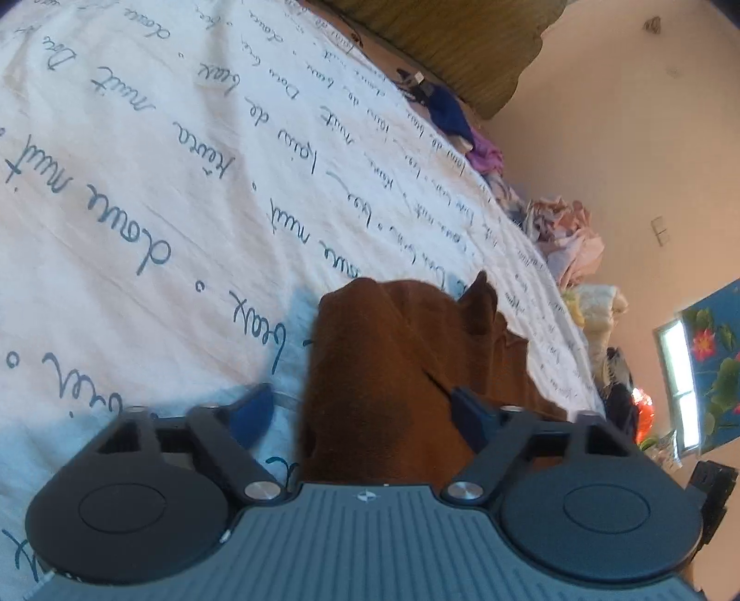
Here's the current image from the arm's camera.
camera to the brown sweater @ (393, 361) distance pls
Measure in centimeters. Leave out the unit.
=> 16.4
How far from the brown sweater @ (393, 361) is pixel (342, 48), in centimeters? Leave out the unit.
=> 39.2
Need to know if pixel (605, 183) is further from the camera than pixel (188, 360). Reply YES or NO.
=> YES
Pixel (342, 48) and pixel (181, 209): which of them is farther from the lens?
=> pixel (342, 48)
